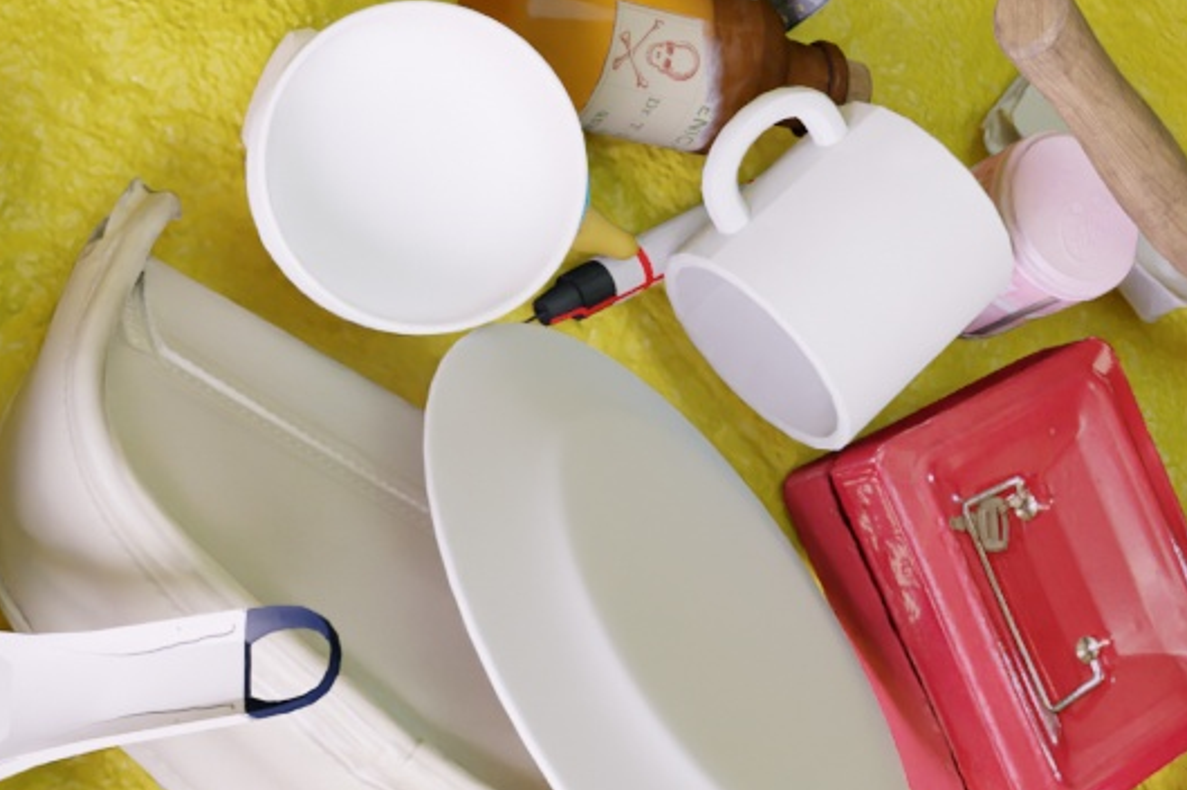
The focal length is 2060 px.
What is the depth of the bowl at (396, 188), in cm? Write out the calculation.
Edge pixels: (246, 168), (589, 168)
True span across the view ≈ 10.9 cm
Span in the image = 589 - 246 = 343 px
Depth = focal length · true span / span in the image = 2060 · 10.9 / 343 = 65.5 cm
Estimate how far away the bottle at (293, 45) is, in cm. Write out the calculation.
Edge pixels: (247, 111), (636, 244)
True span across the view ≈ 14.3 cm
Span in the image = √((636 - 247)² + (244 - 111)²) = 411 px
Depth = focal length · true span / span in the image = 2060 · 14.3 / 411 = 71.7 cm
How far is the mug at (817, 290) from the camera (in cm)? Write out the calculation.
Edge pixels: (711, 368), (940, 142)
True span across the view ≈ 11.6 cm
Span in the image = √((940 - 711)² + (368 - 142)²) = 322 px
Depth = focal length · true span / span in the image = 2060 · 11.6 / 322 = 74.2 cm
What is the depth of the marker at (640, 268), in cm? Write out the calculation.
Edge pixels: (532, 318), (711, 223)
True span across the view ≈ 7.6 cm
Span in the image = √((711 - 532)² + (318 - 223)²) = 203 px
Depth = focal length · true span / span in the image = 2060 · 7.6 / 203 = 77.1 cm
